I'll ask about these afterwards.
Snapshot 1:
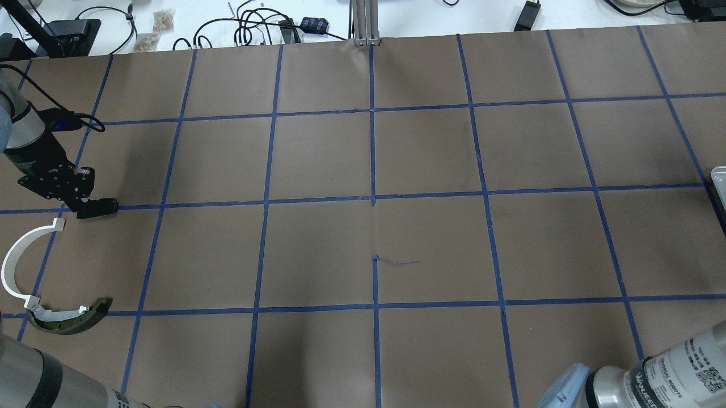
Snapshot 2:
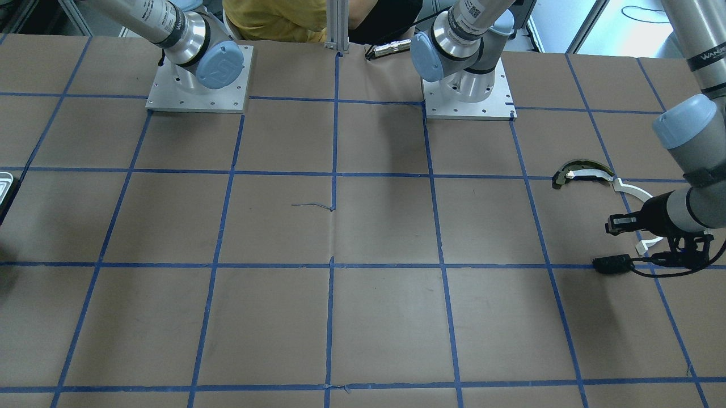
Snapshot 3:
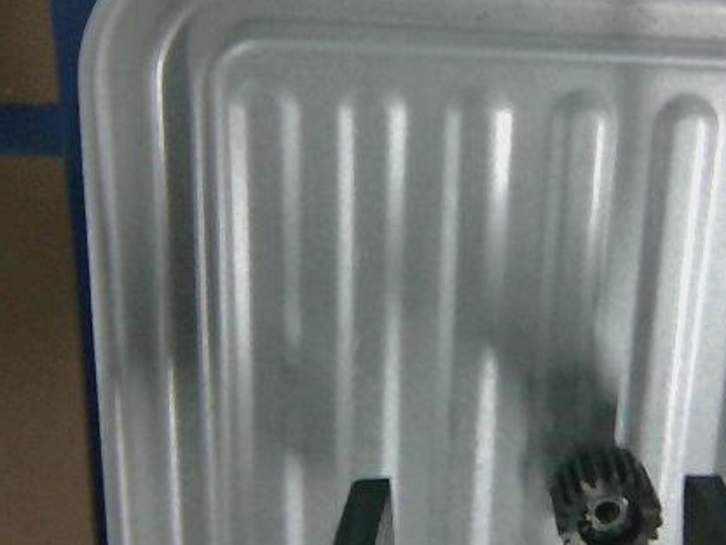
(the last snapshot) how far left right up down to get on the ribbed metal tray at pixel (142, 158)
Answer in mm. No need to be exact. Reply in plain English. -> Move 75mm left and 71mm up.
